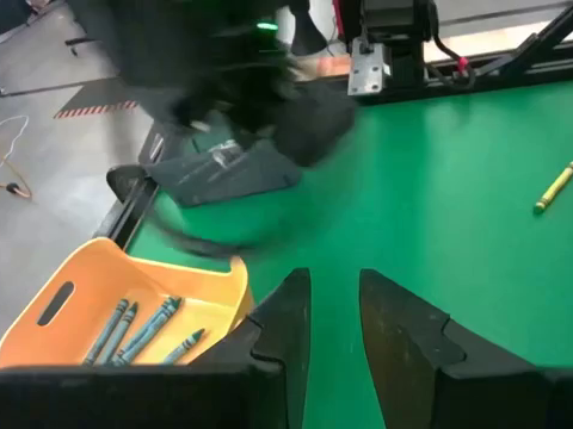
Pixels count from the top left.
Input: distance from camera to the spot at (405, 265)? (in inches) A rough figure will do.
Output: 15in
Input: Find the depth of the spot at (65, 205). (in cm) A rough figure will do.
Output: 221cm
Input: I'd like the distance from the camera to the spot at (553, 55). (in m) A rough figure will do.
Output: 0.51m
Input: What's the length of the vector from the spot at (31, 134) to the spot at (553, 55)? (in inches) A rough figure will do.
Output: 133in
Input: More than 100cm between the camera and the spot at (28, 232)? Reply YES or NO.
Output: YES
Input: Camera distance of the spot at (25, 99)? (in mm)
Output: 3494mm
